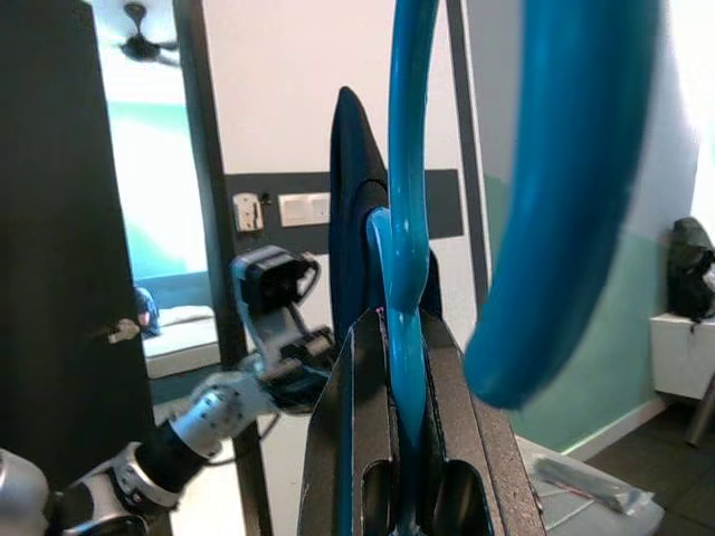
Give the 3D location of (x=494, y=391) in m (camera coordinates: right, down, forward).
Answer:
(0.019, 0.018, 0.063)

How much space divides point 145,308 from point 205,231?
21.2 centimetres

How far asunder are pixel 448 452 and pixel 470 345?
0.016m

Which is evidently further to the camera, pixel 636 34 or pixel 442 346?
pixel 442 346

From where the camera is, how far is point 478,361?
0.211 ft

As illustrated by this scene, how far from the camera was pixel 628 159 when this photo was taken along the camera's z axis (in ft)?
0.181

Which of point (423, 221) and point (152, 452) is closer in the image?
point (423, 221)

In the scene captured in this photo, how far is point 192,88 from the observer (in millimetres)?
1002

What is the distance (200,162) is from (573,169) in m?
1.031

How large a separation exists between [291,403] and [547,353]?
1.169 ft

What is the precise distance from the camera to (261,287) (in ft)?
1.304

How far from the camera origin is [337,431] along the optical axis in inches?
2.69

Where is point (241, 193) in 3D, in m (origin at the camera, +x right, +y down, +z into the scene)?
(-0.263, -0.156, 1.028)

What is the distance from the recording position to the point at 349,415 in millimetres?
69

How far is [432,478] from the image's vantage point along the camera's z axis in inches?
2.63

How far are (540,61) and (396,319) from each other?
0.151ft

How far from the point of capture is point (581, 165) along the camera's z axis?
0.179 feet

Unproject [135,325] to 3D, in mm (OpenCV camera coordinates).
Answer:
(-489, 139, 994)

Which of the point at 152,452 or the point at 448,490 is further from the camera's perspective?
the point at 152,452

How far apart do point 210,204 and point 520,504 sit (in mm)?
1022

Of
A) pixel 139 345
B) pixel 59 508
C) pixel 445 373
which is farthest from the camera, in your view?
pixel 139 345

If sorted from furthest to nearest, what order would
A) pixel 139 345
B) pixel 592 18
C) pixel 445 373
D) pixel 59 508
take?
pixel 139 345 > pixel 59 508 > pixel 445 373 > pixel 592 18

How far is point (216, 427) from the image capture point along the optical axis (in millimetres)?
398
